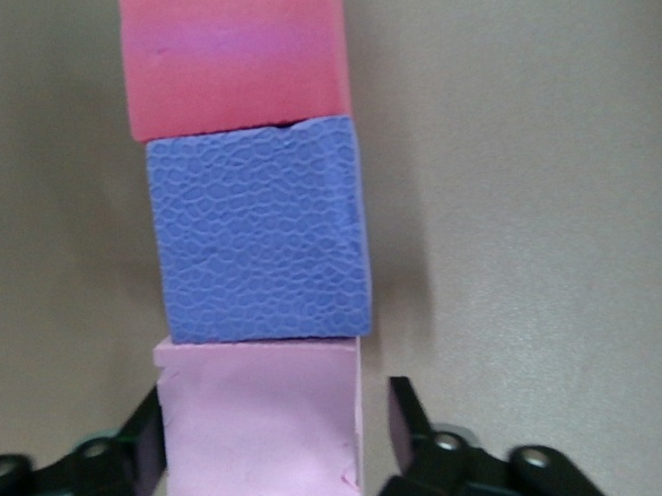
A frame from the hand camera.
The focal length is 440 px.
lateral offset of the pale pink block at (259, 415) from the gripper fingers, in m?
left by 0.005 metres
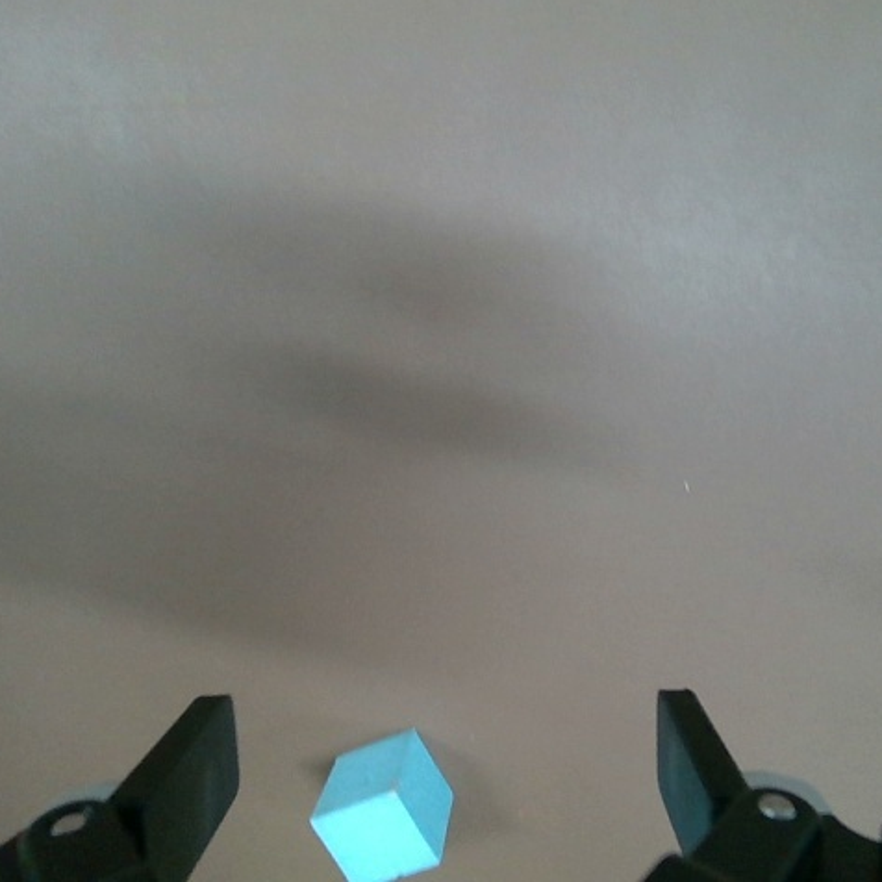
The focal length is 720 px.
lateral offset of the block at (382, 812) from the gripper fingers, in m?
left by 0.056 metres
